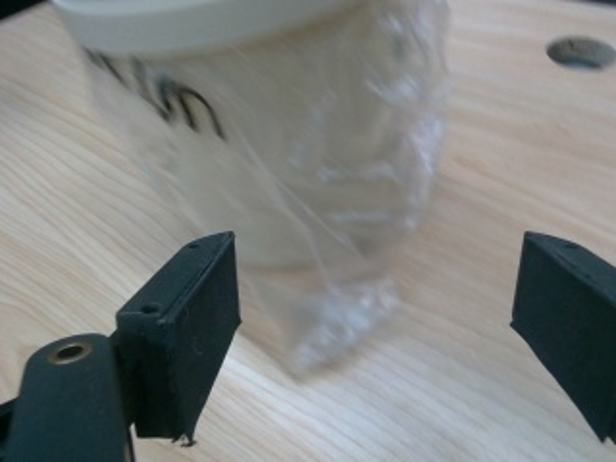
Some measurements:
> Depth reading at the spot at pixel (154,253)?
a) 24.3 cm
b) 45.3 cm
a
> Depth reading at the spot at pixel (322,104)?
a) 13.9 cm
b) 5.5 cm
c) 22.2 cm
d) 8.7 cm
a
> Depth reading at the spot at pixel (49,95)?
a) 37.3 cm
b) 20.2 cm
a
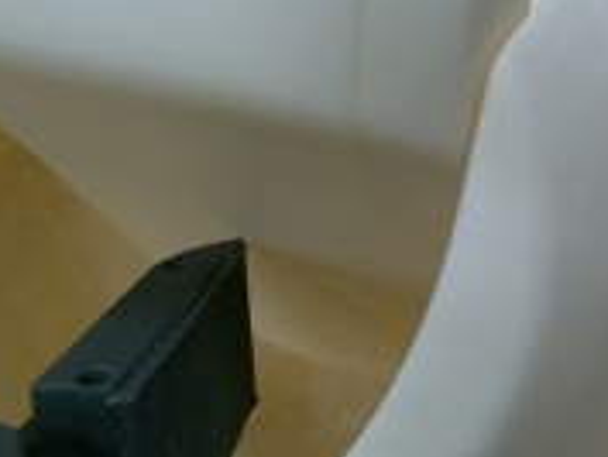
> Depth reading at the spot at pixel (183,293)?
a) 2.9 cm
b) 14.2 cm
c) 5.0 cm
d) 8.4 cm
d
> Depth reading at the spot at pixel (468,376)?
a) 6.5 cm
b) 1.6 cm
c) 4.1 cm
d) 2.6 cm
a
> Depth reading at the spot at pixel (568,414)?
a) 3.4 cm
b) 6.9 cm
b
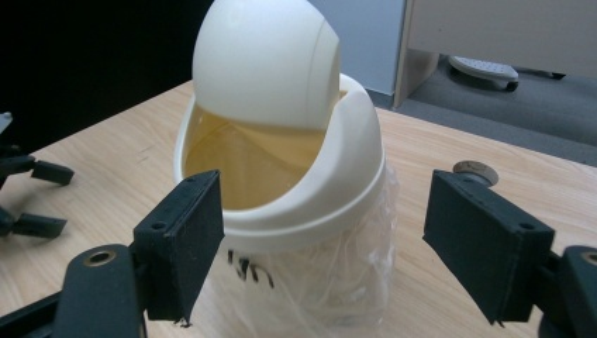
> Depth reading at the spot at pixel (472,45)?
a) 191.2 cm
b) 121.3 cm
b
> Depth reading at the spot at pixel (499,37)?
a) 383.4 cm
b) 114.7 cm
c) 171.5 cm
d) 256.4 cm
b
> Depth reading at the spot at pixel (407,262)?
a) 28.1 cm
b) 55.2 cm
a
